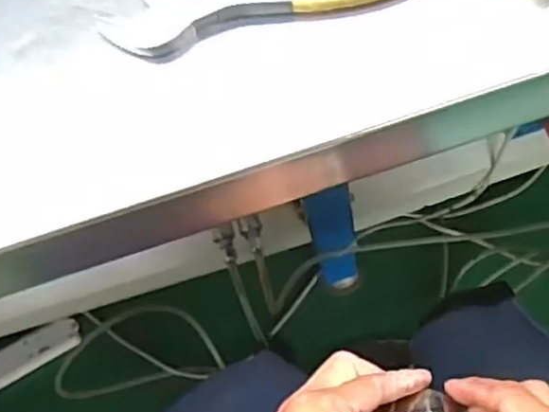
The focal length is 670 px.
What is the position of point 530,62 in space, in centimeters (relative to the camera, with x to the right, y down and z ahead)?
(14.9, -8.4, 37.9)

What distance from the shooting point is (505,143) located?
765mm

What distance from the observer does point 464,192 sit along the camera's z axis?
0.843m

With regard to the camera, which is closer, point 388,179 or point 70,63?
point 70,63

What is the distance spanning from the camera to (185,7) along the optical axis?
0.369m

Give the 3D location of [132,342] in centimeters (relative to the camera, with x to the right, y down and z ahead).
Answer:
(-20.5, 20.0, 100.6)

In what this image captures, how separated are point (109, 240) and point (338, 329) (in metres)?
0.694

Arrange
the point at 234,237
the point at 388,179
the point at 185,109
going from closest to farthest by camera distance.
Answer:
1. the point at 185,109
2. the point at 234,237
3. the point at 388,179

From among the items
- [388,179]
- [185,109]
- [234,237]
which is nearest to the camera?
[185,109]

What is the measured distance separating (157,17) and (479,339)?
45.0cm

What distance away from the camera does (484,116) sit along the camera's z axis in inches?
14.77

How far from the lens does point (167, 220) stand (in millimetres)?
378

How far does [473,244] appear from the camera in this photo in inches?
40.78

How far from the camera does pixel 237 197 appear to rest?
38.3 cm

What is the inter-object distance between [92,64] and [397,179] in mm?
545

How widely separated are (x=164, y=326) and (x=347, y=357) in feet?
2.103

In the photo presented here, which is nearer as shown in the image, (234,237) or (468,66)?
(468,66)

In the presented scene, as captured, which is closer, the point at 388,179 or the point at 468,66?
the point at 468,66

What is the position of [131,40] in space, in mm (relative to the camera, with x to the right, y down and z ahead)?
(-75, -88, 374)

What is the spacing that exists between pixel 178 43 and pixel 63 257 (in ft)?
0.424

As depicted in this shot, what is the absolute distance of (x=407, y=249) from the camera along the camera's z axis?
1054 millimetres

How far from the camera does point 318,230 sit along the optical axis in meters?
0.826

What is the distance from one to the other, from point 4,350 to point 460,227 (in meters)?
0.712
